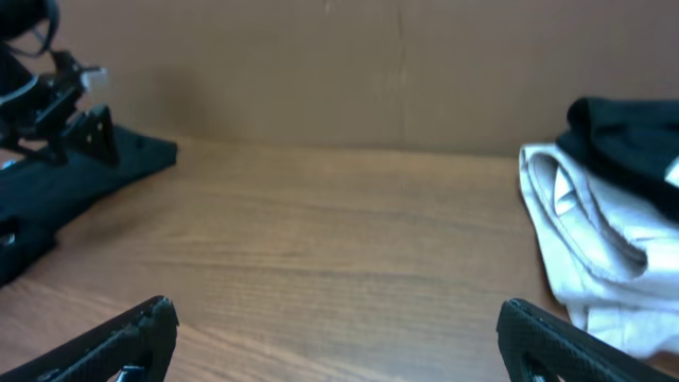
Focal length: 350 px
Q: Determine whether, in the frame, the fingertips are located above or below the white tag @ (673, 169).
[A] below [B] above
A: A
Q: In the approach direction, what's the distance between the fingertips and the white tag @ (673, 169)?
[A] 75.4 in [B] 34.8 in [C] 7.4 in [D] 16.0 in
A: C
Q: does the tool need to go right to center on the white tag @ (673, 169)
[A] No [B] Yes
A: B
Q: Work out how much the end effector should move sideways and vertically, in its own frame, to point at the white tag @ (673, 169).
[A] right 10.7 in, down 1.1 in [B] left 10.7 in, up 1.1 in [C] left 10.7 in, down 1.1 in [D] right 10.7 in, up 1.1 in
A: A
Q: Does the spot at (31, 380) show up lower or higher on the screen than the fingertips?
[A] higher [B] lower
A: B
